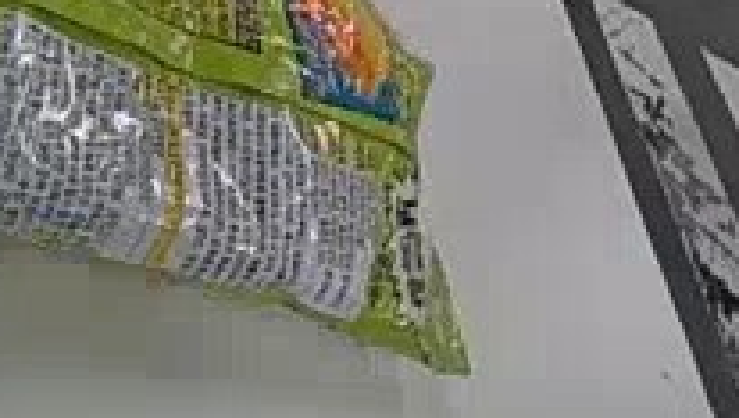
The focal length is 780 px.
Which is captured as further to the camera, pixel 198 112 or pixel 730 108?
pixel 730 108

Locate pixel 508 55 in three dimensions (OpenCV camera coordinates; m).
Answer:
(0.080, -0.091, 0.469)

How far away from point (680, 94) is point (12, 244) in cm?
289.6

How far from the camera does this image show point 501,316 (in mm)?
358

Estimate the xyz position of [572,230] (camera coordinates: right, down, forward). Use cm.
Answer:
(10.2, 1.0, 42.8)

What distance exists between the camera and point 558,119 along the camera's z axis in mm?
473

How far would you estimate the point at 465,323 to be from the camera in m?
0.340

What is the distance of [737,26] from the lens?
12.079 feet

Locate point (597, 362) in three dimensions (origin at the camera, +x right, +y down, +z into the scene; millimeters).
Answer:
(102, 69, 392)

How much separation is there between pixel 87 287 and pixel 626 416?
0.865 ft

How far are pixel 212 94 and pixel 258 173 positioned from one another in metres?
0.026

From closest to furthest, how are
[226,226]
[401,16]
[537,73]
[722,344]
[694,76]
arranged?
1. [226,226]
2. [401,16]
3. [537,73]
4. [722,344]
5. [694,76]

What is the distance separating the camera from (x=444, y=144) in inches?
15.16

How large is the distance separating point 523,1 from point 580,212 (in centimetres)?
15.4

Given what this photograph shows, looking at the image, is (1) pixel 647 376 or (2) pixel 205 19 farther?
(1) pixel 647 376

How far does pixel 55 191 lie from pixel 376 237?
11.1cm

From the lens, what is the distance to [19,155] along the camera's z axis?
16.9 cm

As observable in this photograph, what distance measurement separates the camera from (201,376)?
0.244m

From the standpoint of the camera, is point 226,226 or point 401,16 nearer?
point 226,226

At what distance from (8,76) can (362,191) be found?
11.9cm

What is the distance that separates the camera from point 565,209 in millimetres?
433

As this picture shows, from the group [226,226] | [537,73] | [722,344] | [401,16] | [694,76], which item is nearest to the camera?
[226,226]

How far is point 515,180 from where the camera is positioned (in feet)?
1.356
